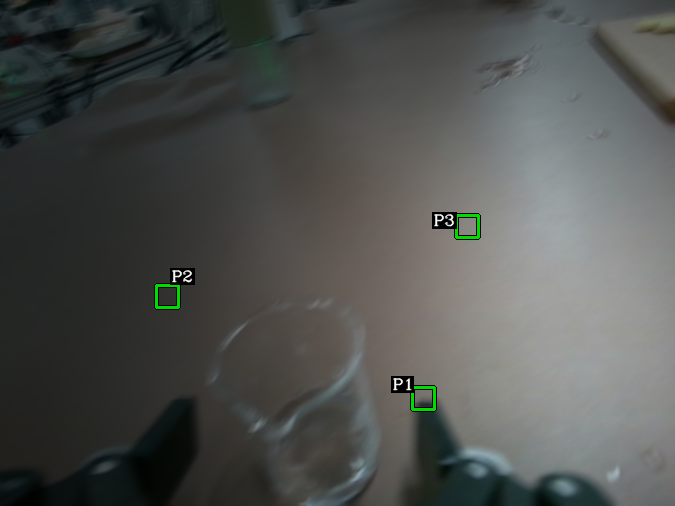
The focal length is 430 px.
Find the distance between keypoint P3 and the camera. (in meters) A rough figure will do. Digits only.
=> 0.27
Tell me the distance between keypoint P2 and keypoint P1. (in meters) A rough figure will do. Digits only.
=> 0.18
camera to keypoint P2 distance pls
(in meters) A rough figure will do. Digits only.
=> 0.27
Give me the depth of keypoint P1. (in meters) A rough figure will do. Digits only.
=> 0.18
